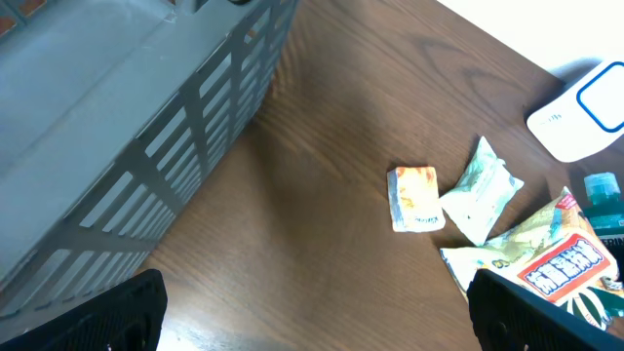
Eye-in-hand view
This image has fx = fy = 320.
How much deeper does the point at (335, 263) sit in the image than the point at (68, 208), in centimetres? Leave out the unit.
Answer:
27.0
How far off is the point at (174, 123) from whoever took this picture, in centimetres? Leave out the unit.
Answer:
14.1
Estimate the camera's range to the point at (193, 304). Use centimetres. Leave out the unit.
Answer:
30.9
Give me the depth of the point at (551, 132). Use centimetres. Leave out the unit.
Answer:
44.8
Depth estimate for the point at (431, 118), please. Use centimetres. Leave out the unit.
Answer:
43.3
